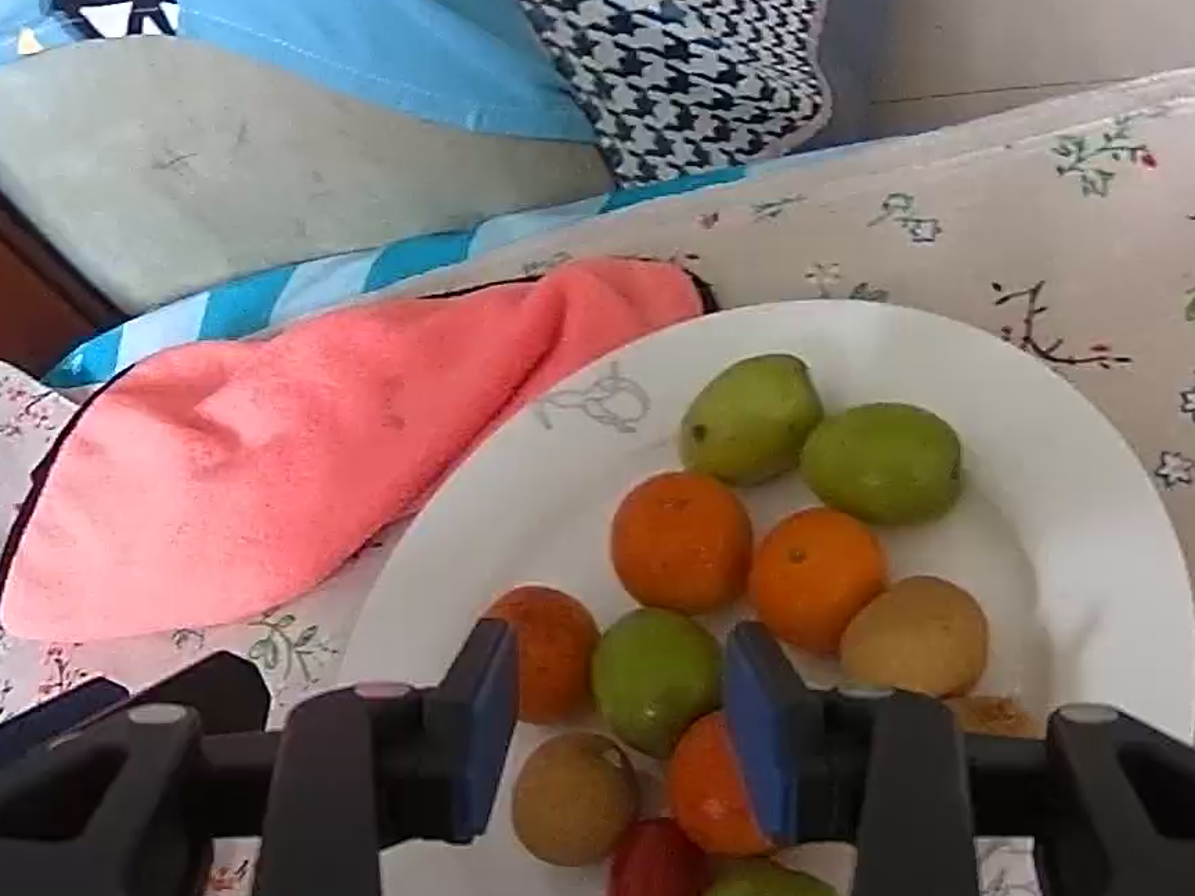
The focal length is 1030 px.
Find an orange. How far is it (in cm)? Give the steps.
Position in the image: (682, 537)
Edge pixels: (612, 542), (753, 542)
Apparent size = 753 - 612 = 141 px
True size: about 3.1 cm
Distance from the camera = focal length * true size / apparent size = 1030 * 3.1 / 141 = 22.6 cm
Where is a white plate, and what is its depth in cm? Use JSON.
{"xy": [1058, 537], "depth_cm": 20.0}
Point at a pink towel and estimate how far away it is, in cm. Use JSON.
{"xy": [221, 474], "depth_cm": 32.7}
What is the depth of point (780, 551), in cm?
21.1
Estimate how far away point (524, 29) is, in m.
0.366
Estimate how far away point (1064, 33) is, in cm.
77.3
